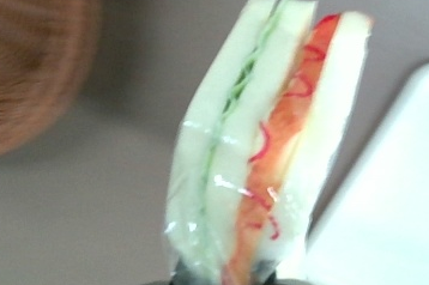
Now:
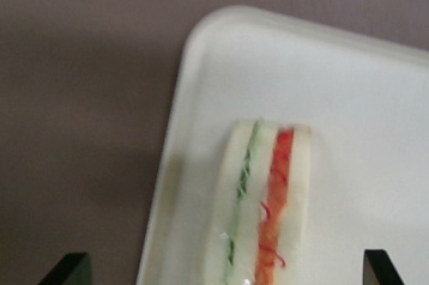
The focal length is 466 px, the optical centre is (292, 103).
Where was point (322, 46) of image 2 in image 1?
out of view
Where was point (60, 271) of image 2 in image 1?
on the gripper
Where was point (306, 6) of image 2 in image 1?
out of view
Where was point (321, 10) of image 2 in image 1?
out of view
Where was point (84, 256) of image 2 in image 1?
on the gripper
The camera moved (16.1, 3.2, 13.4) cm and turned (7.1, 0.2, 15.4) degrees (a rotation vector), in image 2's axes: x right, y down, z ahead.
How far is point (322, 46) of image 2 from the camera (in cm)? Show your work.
In image 1: out of view, so can't triangulate
Depth by eye ≈ 28.6 cm
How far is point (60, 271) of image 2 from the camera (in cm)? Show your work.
In image 1: it moves with the camera, so can't triangulate
Depth by eye ≈ 12.9 cm
